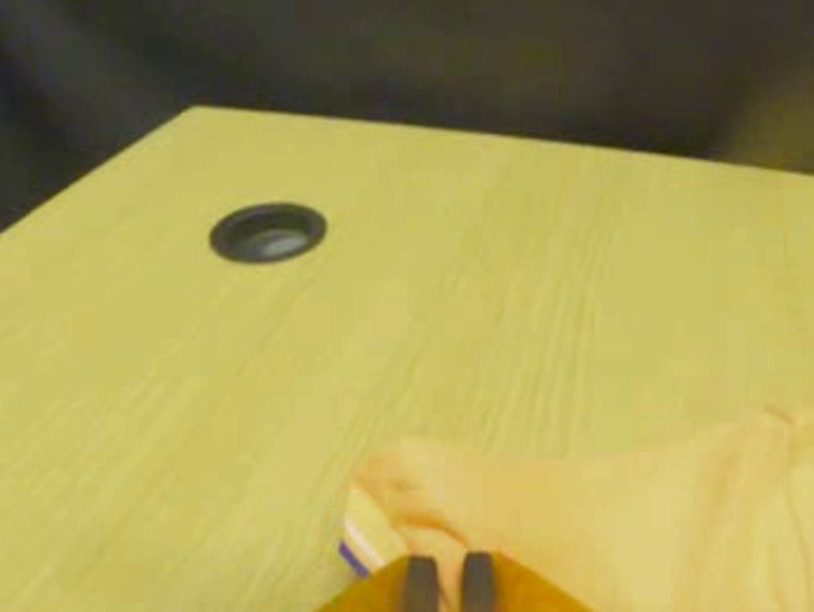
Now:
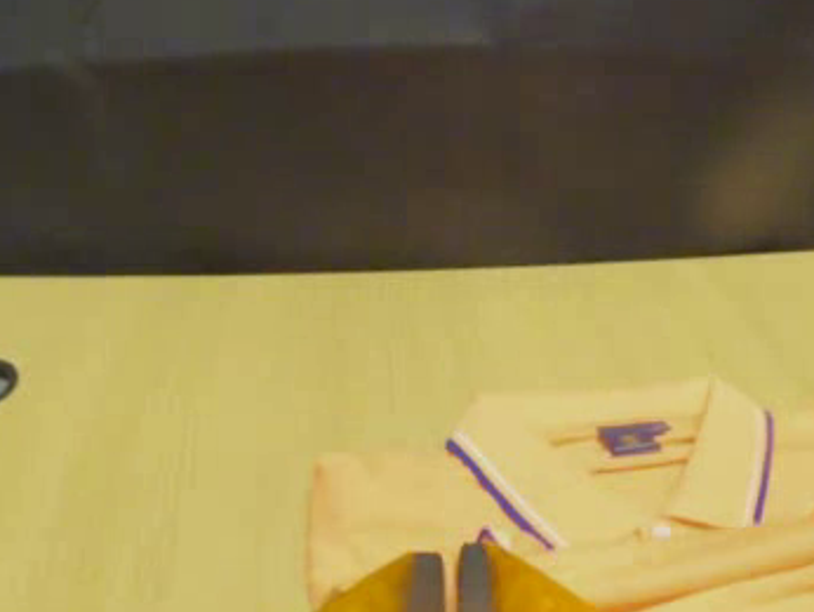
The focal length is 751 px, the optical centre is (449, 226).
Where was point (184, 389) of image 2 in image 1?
[575, 274]
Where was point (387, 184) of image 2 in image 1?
out of view
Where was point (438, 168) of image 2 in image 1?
out of view
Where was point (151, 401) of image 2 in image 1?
[525, 282]
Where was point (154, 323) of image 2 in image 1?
[527, 190]
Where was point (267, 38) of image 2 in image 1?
out of view
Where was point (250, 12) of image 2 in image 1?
out of view
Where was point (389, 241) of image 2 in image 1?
out of view
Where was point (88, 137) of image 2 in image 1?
out of view
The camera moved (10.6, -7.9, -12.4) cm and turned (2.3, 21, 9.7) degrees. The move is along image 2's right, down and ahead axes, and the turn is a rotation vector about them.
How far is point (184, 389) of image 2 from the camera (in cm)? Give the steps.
In image 1: (575, 274)
Lens distortion: too large to triangulate
Estimated depth ≈ 43.7 cm
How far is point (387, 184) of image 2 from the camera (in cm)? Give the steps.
In image 1: out of view, so can't triangulate
Estimated depth ≈ 58.1 cm
